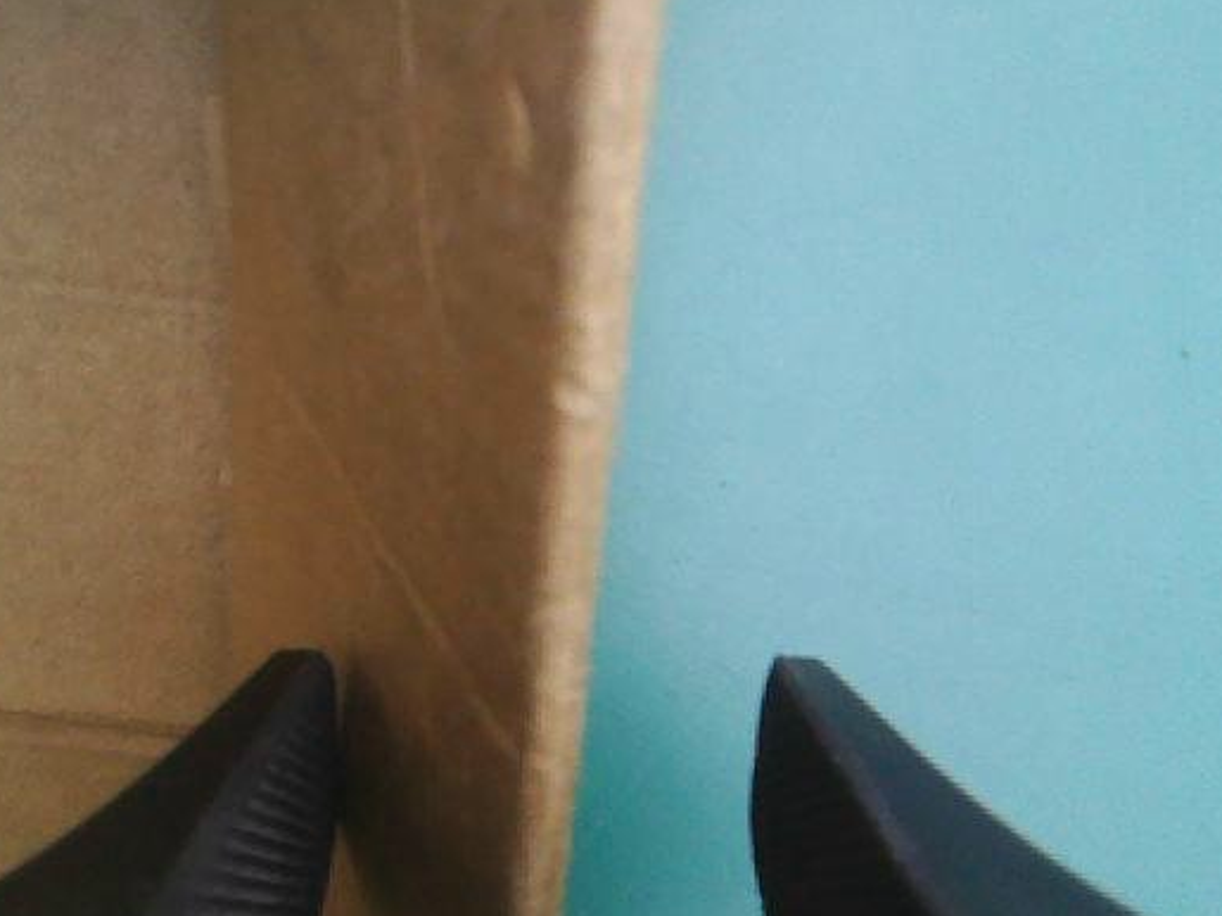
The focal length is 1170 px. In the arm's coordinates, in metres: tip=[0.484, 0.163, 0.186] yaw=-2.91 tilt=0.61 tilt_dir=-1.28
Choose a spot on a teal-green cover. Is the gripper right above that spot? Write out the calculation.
Teal-green cover: at (962, 387)
Going straight down, the gripper lands at: (555, 734)
Gap right in the image ≈ 0.076 m
Gap up in the image ≈ 0.065 m
Image right, in the arm's axes = (cos(yaw), sin(yaw)) = (cos(-2.91), sin(-2.91)) = (-0.973, -0.230)
Image up, in the arm's axes = (-sin(yaw), cos(yaw)) = (0.230, -0.973)
Move = gap right × image right + gap up × image up = 0.076 × (-0.973, -0.230) + 0.065 × (0.230, -0.973) = (-0.059, -0.081) m
Goal = tip + move = (0.484, 0.163) + (-0.059, -0.081) = (0.425, 0.082) m
Distance to move = √((-0.059)² + (-0.081)²) = 0.100 m
Lined up (within 0.02 m)? 0.100 ≥ 0.02, so no
